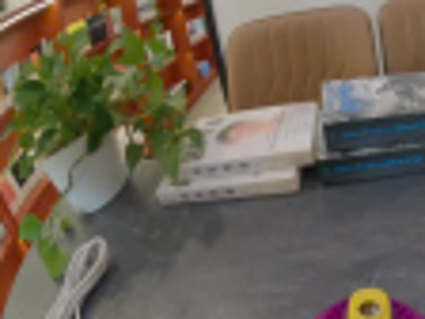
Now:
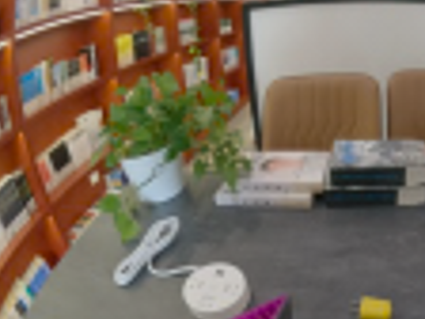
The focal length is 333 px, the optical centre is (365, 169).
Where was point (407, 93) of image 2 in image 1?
[404, 25]
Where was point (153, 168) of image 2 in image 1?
[70, 168]
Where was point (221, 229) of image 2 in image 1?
[168, 245]
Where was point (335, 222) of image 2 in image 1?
[342, 211]
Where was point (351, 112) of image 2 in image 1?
[337, 53]
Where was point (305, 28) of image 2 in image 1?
out of view
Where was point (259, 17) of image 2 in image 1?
out of view
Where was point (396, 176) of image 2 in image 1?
out of view
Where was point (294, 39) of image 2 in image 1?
out of view
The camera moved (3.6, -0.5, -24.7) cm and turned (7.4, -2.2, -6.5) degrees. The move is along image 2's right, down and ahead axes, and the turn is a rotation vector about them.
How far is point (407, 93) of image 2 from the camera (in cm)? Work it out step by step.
Same point in image 1: (404, 25)
Lens distortion: too large to triangulate
Depth: about 118.5 cm
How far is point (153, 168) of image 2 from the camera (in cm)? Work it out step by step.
Same point in image 1: (70, 168)
Lens distortion: too large to triangulate
Depth: about 61.4 cm
